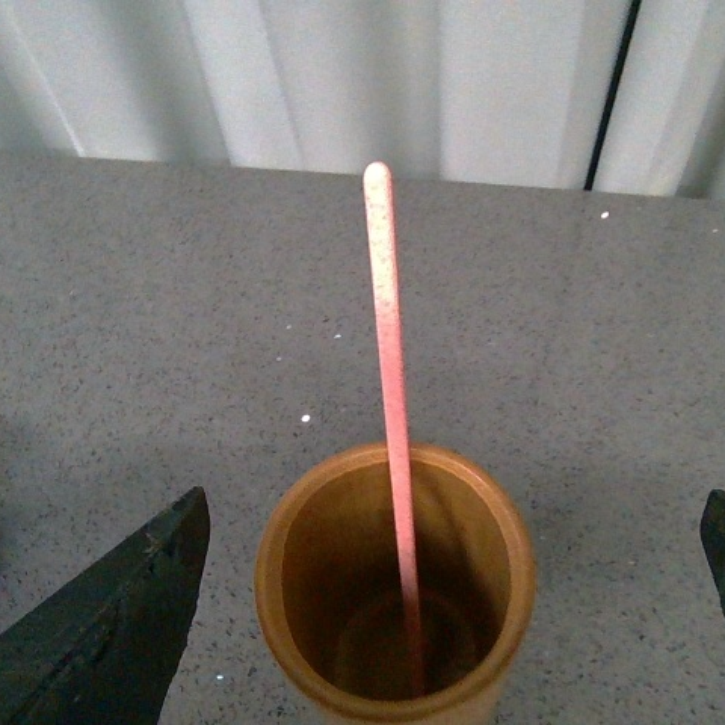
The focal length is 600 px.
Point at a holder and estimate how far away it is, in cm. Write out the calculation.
Location: (275, 597)
Edges: (254, 583), (535, 583)
Apparent span = 535 - 254 = 281 px
Actual span ≈ 7.9 cm
Depth = focal length * actual span / apparent span = 600 * 7.9 / 281 = 16.9 cm
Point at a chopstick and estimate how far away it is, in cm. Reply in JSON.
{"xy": [390, 379], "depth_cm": 17.3}
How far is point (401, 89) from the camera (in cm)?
49.1
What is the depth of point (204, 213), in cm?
49.5
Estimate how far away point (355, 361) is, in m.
0.387
